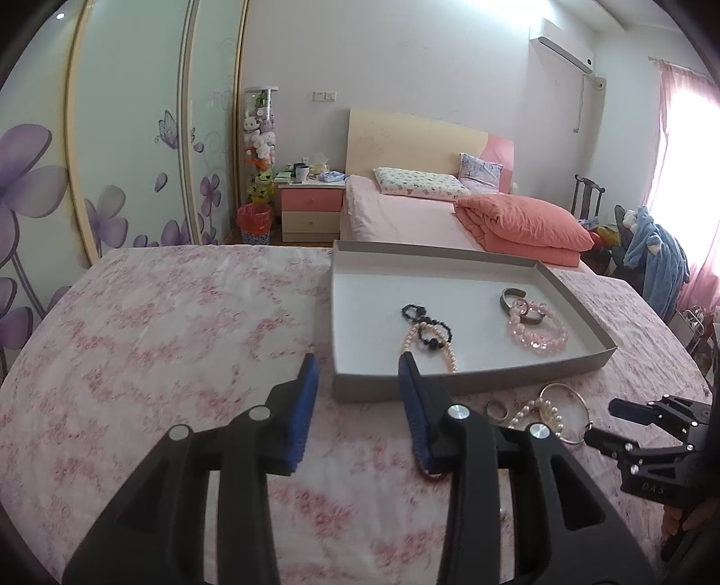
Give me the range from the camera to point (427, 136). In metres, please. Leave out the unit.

1.896

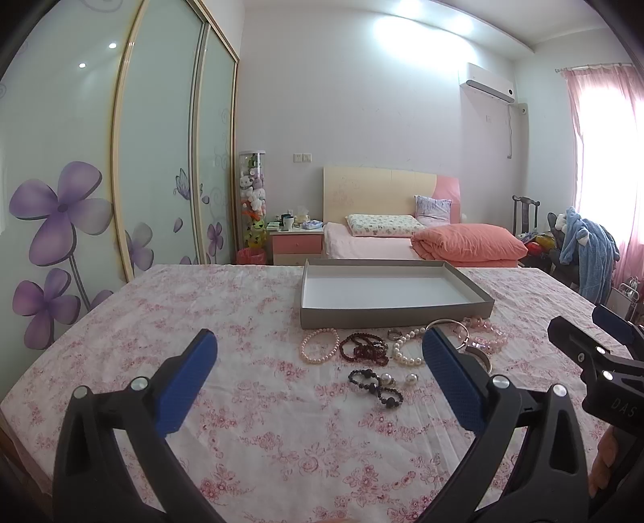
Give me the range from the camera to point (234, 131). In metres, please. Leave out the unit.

2.091

